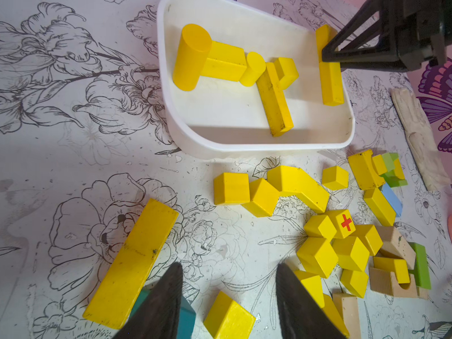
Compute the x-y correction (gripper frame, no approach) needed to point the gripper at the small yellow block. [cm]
left by 0.2 cm, then down by 9.4 cm
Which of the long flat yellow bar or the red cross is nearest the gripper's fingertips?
the long flat yellow bar
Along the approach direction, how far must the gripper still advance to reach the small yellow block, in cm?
approximately 2.8 cm
